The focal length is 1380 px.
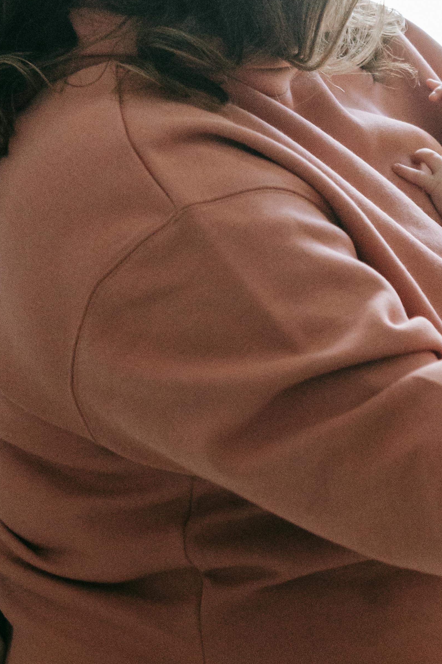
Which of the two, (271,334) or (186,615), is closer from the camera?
(271,334)

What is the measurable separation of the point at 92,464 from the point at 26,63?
274 mm

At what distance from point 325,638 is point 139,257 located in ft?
0.99

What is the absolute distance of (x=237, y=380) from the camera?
818mm

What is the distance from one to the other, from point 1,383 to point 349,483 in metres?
0.28

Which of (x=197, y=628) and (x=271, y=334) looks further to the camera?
(x=197, y=628)

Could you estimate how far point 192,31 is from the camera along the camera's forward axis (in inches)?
36.9

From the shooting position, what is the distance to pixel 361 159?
3.64 ft

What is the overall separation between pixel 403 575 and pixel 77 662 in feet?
0.81

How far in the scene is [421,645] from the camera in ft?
3.14

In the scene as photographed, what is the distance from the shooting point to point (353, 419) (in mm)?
814

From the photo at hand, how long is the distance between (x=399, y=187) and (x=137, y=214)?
1.15ft

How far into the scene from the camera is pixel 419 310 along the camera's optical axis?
3.15ft

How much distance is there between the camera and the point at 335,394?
2.70 feet

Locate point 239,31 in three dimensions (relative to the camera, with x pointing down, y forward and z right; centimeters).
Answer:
(-21, 95, 1)

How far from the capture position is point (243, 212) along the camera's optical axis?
84 cm

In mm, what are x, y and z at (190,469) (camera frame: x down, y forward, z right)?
(83, 861, -18)

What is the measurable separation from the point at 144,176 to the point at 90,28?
0.17 m

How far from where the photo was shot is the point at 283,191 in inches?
34.7

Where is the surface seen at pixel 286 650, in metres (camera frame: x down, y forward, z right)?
(0.22, 0.96, 0.05)
